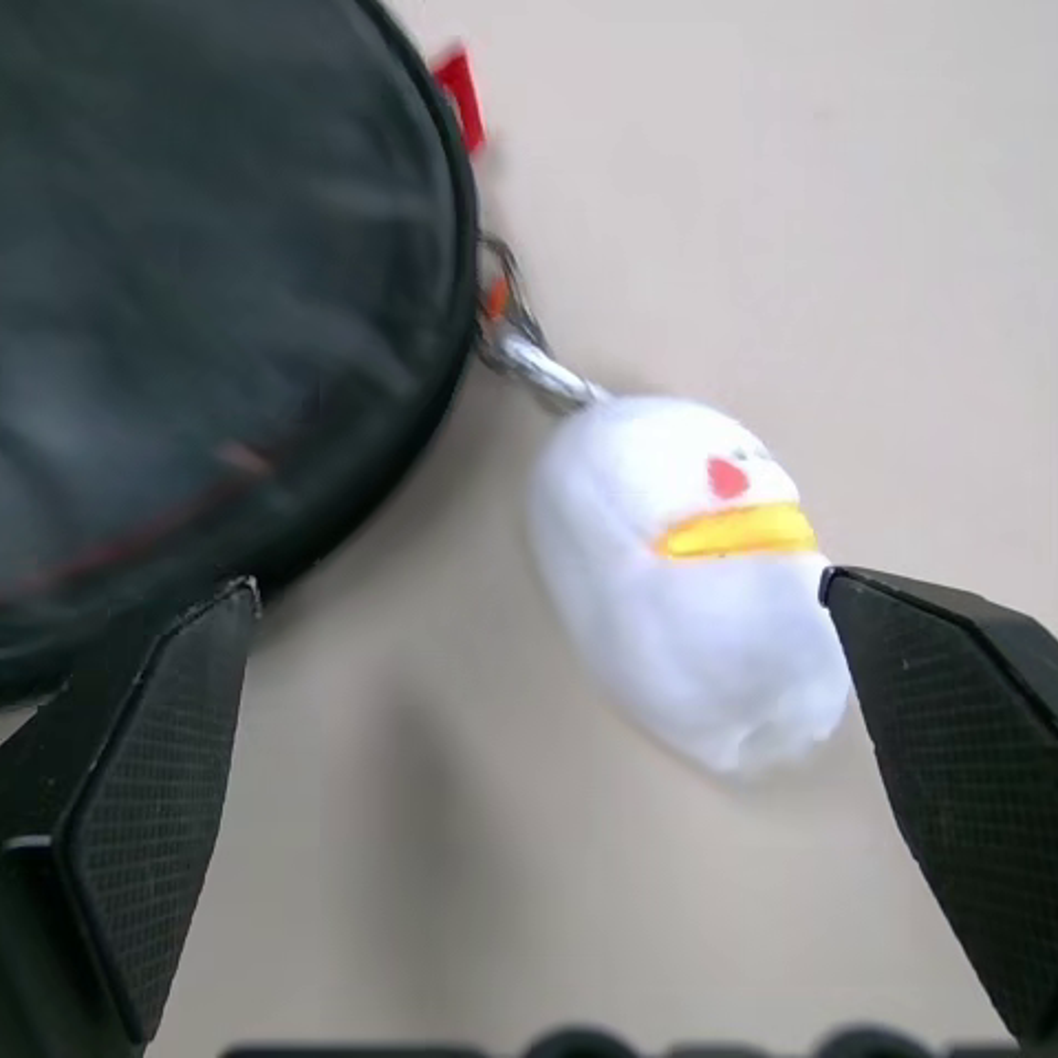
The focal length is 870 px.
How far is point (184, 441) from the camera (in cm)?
14.6
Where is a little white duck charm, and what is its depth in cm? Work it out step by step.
Location: (695, 574)
Opposite edges: (574, 641), (809, 523)
Apparent span = √((809 - 574)² + (641 - 523)²) = 263 px
Actual span ≈ 4.8 cm
Distance = focal length · actual span / apparent span = 870 · 4.8 / 263 = 15.9 cm
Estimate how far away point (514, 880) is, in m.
0.149
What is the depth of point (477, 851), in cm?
14.9
